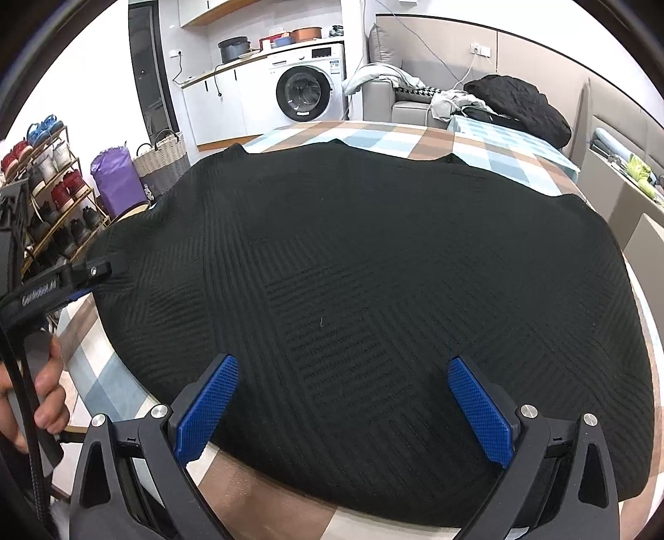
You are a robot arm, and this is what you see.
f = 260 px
pixel <471, 294> depth (from camera) (centimeters): 15.3
depth reading for pixel <272, 326> (centimeters): 14.2
camera depth of pixel <507, 185> (centimeters): 26.7
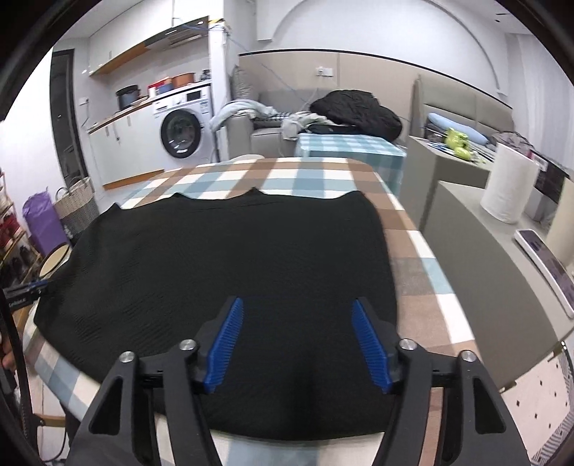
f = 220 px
pixel <285, 104> depth (from camera) (centimeters): 218.1
depth reading for pixel <324, 125> (centimeters): 159.4
camera depth of pixel <156, 317> (centimeters): 20.8
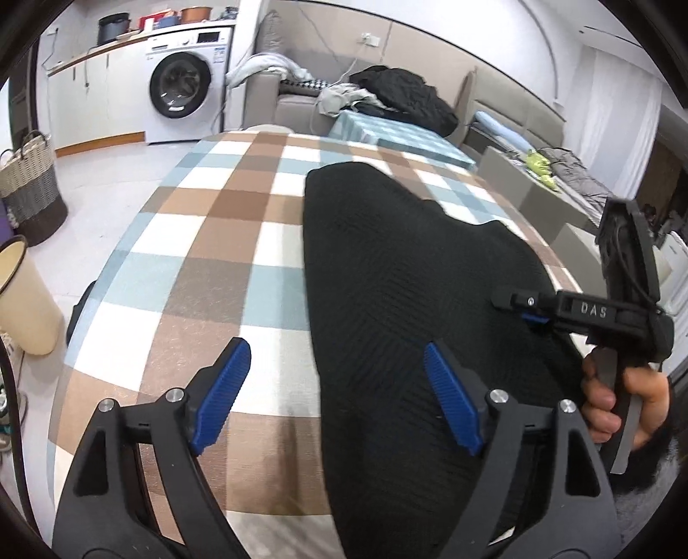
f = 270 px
pixel <115, 324> depth (from camera) (centimeters): 17.2
depth reading for pixel <243, 72> (centimeters): 130.2
camera depth of pixel <301, 92> (centimeters): 160.7
